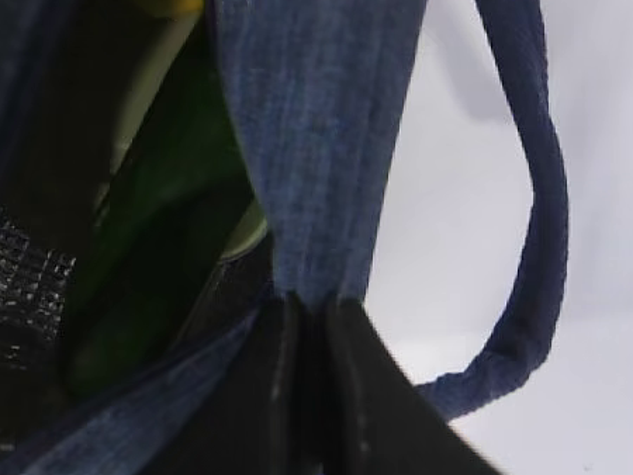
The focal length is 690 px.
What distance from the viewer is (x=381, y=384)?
89mm

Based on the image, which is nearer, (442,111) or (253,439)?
(253,439)

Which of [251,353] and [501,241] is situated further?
[501,241]

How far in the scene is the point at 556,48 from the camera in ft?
1.011

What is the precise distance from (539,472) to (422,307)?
0.278 feet

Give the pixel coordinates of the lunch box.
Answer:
(245, 233)

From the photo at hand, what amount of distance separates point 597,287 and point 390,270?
0.295 feet

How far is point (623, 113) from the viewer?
307mm

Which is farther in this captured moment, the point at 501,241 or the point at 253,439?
the point at 501,241

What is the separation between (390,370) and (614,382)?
24.4cm

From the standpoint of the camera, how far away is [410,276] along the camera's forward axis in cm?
30.3

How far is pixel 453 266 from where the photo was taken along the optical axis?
30.3cm

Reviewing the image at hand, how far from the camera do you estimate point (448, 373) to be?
298mm

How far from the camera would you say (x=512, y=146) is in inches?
12.00

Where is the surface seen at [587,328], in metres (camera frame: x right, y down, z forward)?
(0.117, 0.039, 0.303)

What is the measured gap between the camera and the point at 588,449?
0.990 ft

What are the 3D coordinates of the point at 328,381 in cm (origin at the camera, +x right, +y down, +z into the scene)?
(0.2, 2.1, 10.2)

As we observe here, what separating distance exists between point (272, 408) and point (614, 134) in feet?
0.884

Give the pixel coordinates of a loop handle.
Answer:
[538,170]

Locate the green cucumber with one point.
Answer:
(173,170)
